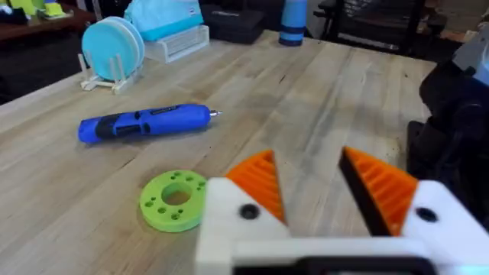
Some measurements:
The object referred to as the screwdriver at (x=146, y=123) is roughly 9 inches long.
Comparing how far the disc at (x=174, y=200) and the screwdriver at (x=146, y=123) are from the camera, the nearer is the disc.
